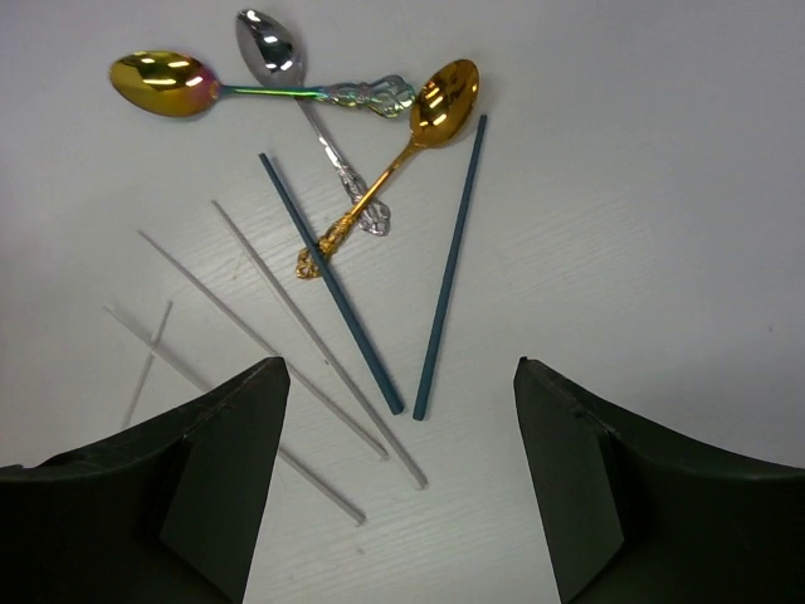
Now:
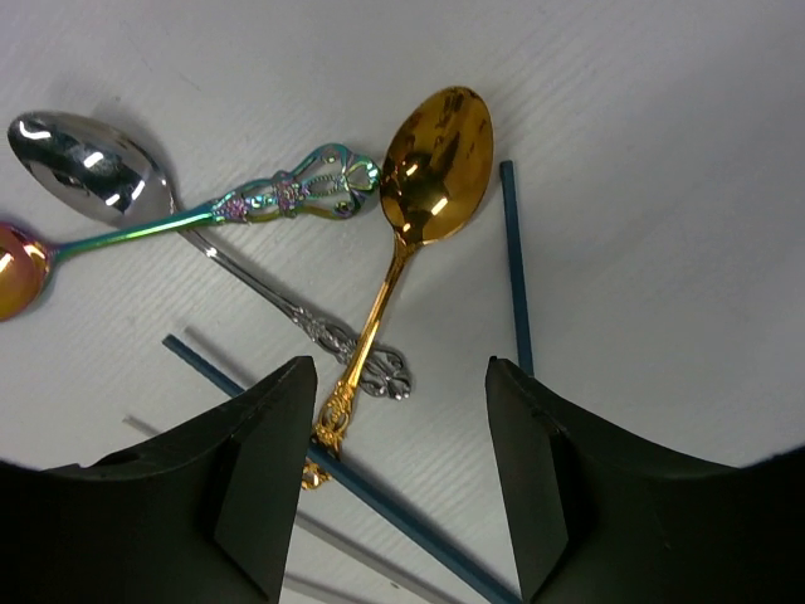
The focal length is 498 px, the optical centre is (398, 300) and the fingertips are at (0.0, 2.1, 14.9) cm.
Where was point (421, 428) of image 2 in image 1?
[384, 260]
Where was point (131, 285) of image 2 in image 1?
[255, 121]
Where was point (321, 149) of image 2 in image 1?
[389, 76]
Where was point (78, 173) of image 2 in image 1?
[261, 43]
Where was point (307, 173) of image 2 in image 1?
[377, 87]
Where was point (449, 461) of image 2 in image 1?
[392, 287]
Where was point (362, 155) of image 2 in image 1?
[410, 85]
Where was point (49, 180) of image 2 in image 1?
[245, 43]
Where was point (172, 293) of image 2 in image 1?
[275, 132]
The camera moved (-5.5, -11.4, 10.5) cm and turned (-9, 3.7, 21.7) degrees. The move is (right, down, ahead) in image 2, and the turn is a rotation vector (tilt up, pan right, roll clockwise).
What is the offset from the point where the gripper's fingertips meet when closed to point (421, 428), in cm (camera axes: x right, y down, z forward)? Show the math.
Match in image 1: (384, 260)
Lens distortion: small
Without the rotation = (384, 260) rotated by (9, -3.7, -21.7) degrees = (323, 196)
Disparity in y = 196 − 428 = -232 px
Pixels from centre = 196 − 300 = -104 px
Depth = (focal length × move down − pixels from centre × move ahead) / disparity = (498 × (-11.4) − (-104) × 10.5) / (-232) = (-5677.2 − (-1092)) / (-232) = -4585.2 / (-232) = 19.8 cm
Right of the camera = (x − centre x) × depth / focal length = (421 − 398) × 19.8 / 498 = 0.9 cm
Down from the camera = (y − centre y) × depth / focal length = (428 − 300) × 19.8 / 498 = 5.1 cm
Offset = (right, down, depth) − fingertips = (0.9, 5.1, 19.8) − (0.0, 2.1, 14.9) = (0.9, 3.0, 4.9) cm
If I closed now, would that point be between the fingertips? no
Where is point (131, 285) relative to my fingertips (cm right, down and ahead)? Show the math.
Match in image 1: (255, 121)
Lens distortion: small
Without the rotation = (255, 121) rotated by (9, -3.7, -21.7) degrees = (133, 103)
Disparity in y = 103 − 285 = -182 px
Pixels from centre = 103 − 300 = -197 px
Depth = (focal length × move down − pixels from centre × move ahead) / disparity = (498 × (-11.4) − (-197) × 10.5) / (-182) = (-5677.2 − (-2068.5)) / (-182) = -3608.7 / (-182) = 19.8 cm
Right of the camera = (x − centre x) × depth / focal length = (131 − 398) × 19.8 / 498 = -10.6 cm
Down from the camera = (y − centre y) × depth / focal length = (285 − 300) × 19.8 / 498 = -0.6 cm
Offset = (right, down, depth) − fingertips = (-10.6, -0.6, 19.8) − (0.0, 2.1, 14.9) = (-10.6, -2.7, 4.9) cm
If I closed now, would that point be between the fingertips? no
